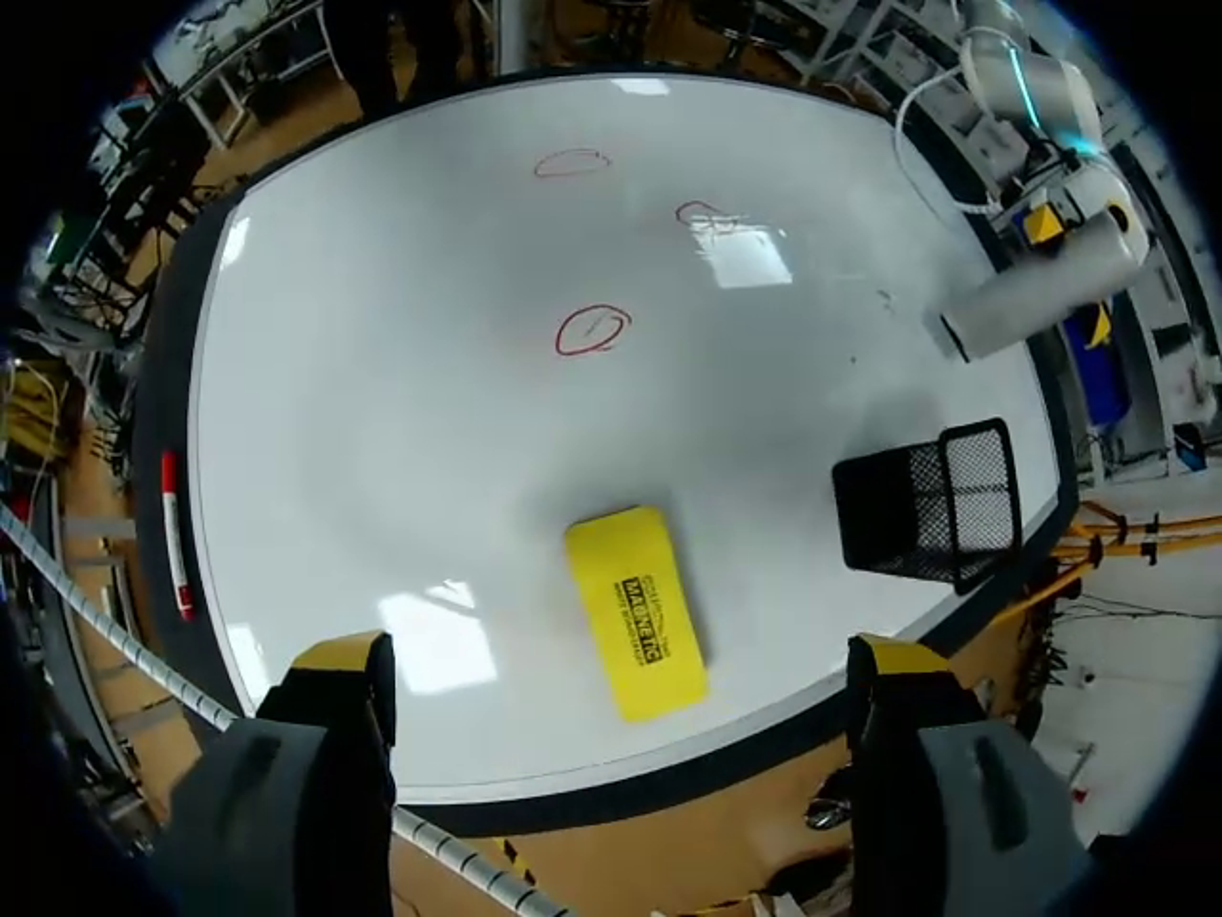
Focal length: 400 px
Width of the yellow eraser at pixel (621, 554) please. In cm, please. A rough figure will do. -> 5 cm
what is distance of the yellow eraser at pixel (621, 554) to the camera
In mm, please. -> 190 mm
